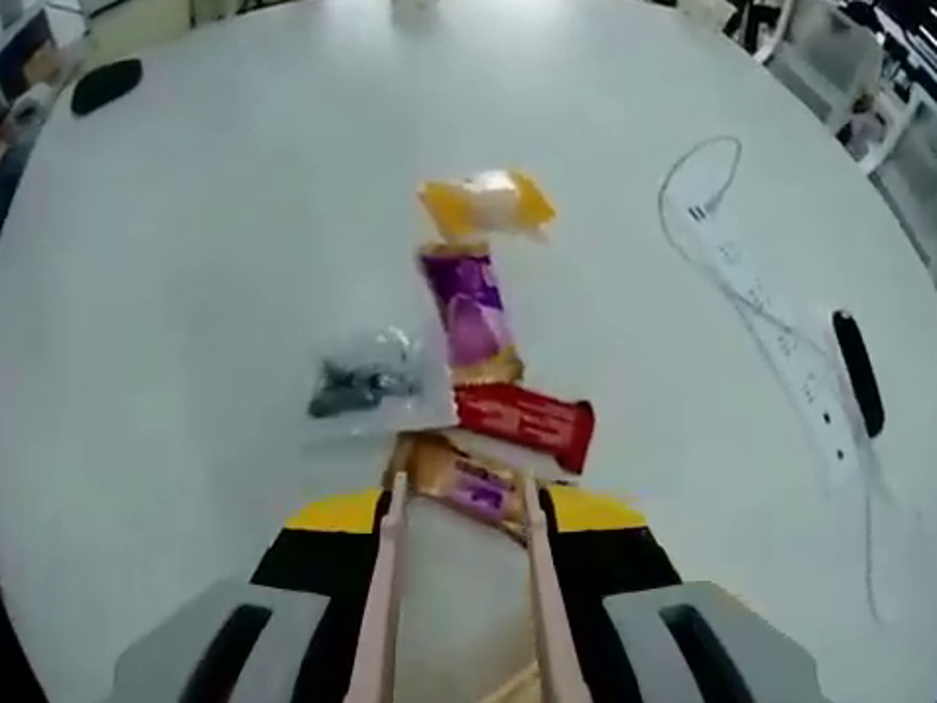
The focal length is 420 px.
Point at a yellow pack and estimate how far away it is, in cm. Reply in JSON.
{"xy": [485, 203], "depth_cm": 24.3}
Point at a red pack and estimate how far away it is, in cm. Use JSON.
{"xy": [522, 420], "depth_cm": 18.9}
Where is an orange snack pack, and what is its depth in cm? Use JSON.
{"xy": [463, 479], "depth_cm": 16.8}
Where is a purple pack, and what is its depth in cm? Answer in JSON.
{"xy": [471, 310], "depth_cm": 20.5}
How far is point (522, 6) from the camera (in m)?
0.472
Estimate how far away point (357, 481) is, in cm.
17.7
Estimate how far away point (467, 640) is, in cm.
14.4
